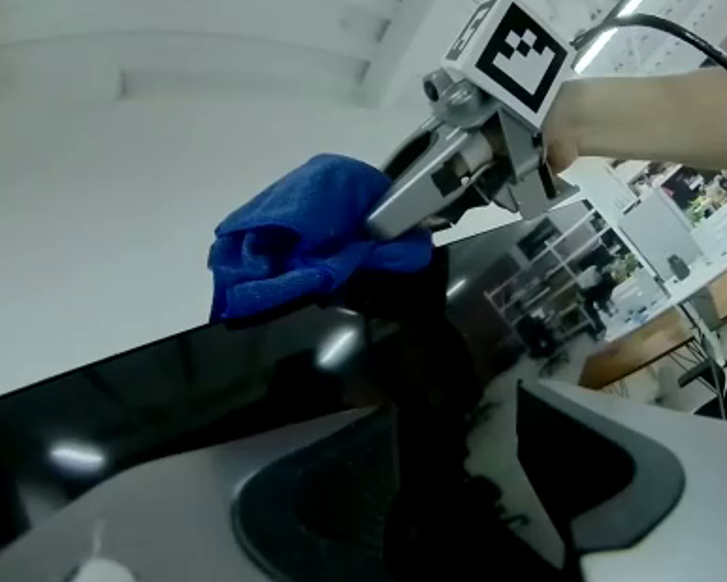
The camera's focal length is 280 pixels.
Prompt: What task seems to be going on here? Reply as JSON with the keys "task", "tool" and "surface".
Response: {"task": "wiping a surface", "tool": "blue cloth", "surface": "glossy black panel"}

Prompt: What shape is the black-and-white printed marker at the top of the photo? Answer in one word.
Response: Square

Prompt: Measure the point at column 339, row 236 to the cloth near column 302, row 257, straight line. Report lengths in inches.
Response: 1.1 inches

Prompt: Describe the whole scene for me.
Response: A hand at the upper right is holding a grey gripper device with a black-and-white marker on it, and the device presses a folded blue cloth against the edge of a glossy black panel. The panel reflects lights and parts of the room, and the jaws of the camera's own gripper show along the bottom. Behind it are a plain pale wall and, on the right, a bright room with desks and assorted items.

